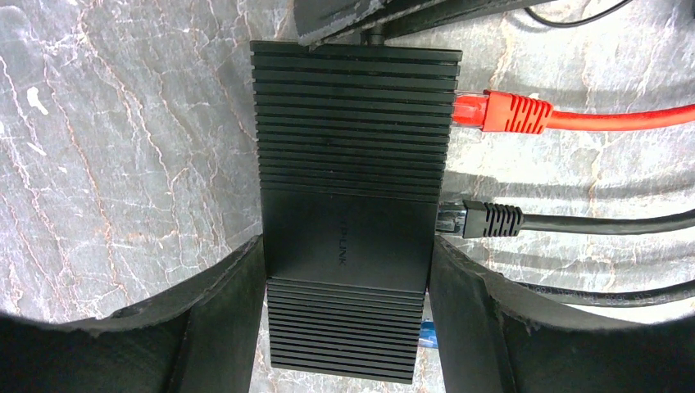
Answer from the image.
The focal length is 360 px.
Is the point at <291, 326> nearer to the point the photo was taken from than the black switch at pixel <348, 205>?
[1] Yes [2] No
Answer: [2] No
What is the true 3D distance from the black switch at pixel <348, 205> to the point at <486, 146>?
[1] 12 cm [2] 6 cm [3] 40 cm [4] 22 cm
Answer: [2] 6 cm
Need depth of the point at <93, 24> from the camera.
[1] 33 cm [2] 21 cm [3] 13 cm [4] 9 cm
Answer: [3] 13 cm
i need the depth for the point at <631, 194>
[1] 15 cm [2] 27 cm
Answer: [1] 15 cm
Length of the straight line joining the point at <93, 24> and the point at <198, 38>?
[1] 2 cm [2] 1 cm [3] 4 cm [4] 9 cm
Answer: [3] 4 cm
